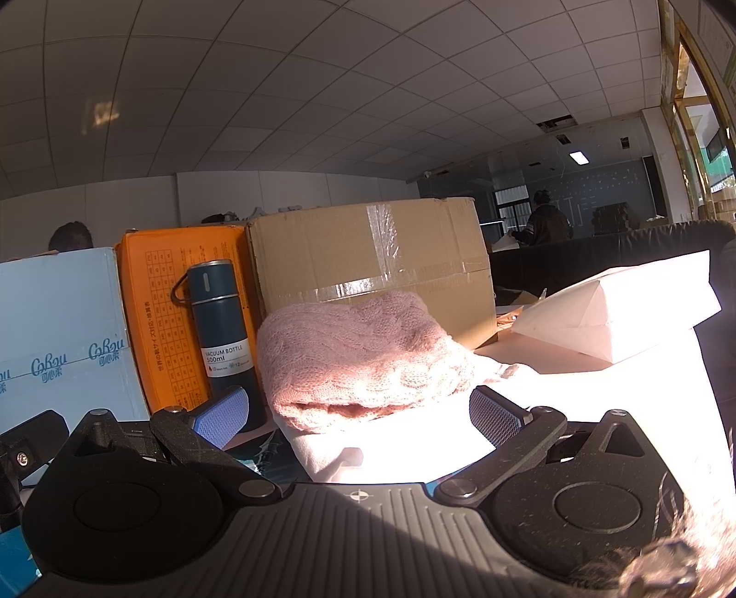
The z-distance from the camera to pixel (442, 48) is 2.12 metres.
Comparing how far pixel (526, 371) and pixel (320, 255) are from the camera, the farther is pixel (320, 255).
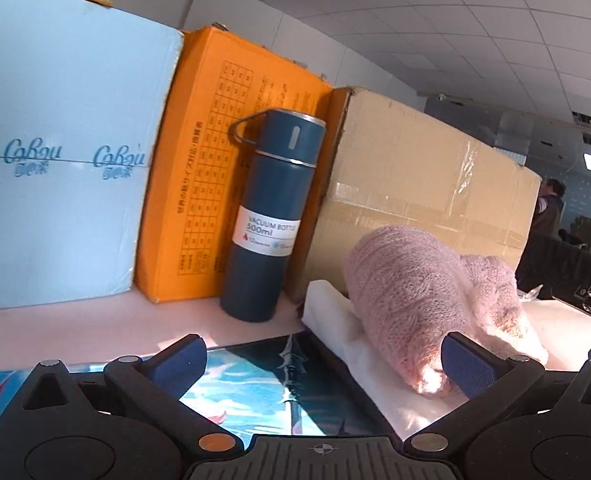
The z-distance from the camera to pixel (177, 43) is 0.30 metres.
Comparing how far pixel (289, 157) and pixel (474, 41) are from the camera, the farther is pixel (474, 41).
